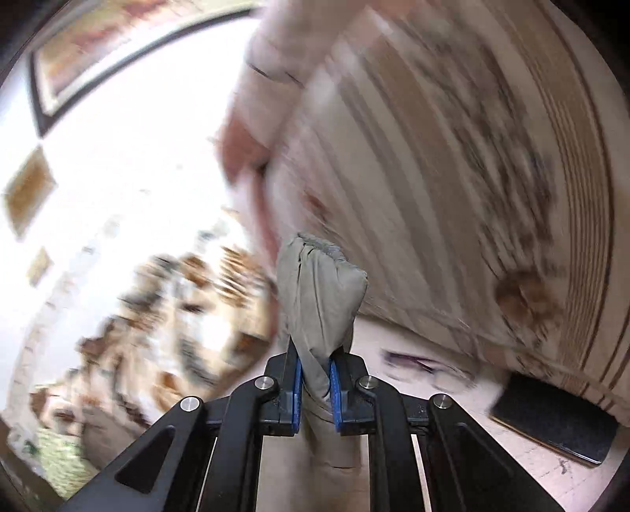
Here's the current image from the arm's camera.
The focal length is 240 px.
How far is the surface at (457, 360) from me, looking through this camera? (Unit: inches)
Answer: About 9.4in from the camera.
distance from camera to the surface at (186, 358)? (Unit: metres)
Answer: 0.458m or so.
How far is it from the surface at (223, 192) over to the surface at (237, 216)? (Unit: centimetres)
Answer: About 24.4cm, straight-line.
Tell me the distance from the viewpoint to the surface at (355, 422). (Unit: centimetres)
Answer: It's about 5.8cm away.
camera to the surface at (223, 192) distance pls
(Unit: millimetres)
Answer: The surface at (223, 192) sits about 783mm away.
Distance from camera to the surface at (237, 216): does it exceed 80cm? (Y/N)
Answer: N
